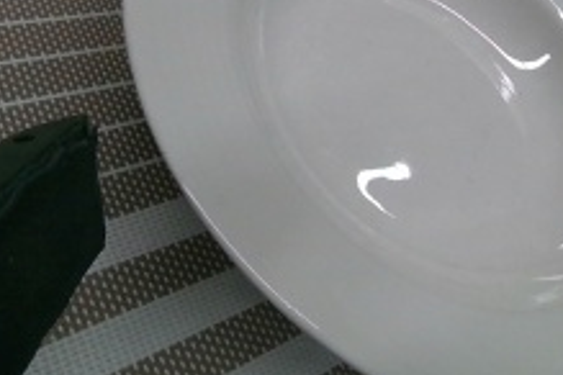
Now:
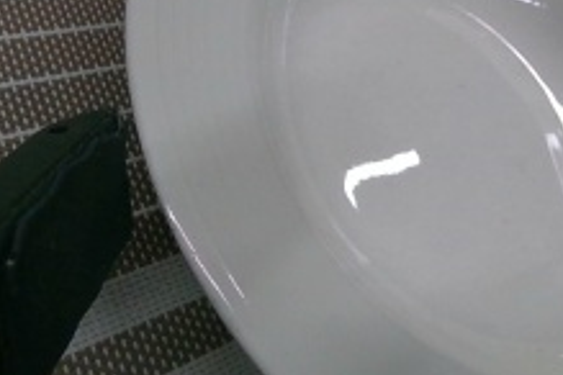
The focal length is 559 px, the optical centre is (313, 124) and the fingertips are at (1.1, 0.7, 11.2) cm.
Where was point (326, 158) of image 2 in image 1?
[317, 145]
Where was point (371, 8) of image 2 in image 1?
out of view
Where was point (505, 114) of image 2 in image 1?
[466, 85]
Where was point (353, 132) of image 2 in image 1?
[339, 120]
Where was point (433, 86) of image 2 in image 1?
[400, 64]
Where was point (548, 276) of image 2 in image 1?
[514, 216]
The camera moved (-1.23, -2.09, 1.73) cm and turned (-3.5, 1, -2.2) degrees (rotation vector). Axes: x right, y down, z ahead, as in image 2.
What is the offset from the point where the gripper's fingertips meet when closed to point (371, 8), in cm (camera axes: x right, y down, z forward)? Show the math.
In image 1: out of view, so can't triangulate
Estimated depth ≈ 18.3 cm
Right of the camera = (x − centre x) × depth / focal length = (371 − 313) × 18.3 / 559 = 1.9 cm
Down from the camera = (y − centre y) × depth / focal length = (8 − 124) × 18.3 / 559 = -3.8 cm
From the fingertips = (right, down, depth) − fingertips = (1.9, -3.8, 18.3) − (1.1, 0.7, 11.2) = (0.8, -4.5, 7.1) cm
Between the fingers? no
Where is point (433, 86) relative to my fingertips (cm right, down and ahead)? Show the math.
In image 1: (400, 64)
Lens distortion: small
With the camera's turn undone = (400, 64) rotated by (3.5, -1, 2.2) degrees = (394, 33)
Shift in y = 33 − 86 = -53 px
Pixels from centre = 33 − 124 = -91 px
Depth = (focal length × move down − pixels from centre × move ahead) / shift = (559 × (-2.09) − (-91) × 1.73) / (-53) = (-1168.31 − (-157.43)) / (-53) = -1010.88 / (-53) = 19.1 cm
Right of the camera = (x − centre x) × depth / focal length = (433 − 313) × 19.1 / 559 = 4.1 cm
Down from the camera = (y − centre y) × depth / focal length = (86 − 124) × 19.1 / 559 = -1.3 cm
From the fingertips = (right, down, depth) − fingertips = (4.1, -1.3, 19.1) − (1.1, 0.7, 11.2) = (3.0, -2.0, 7.9) cm
Between the fingers? no
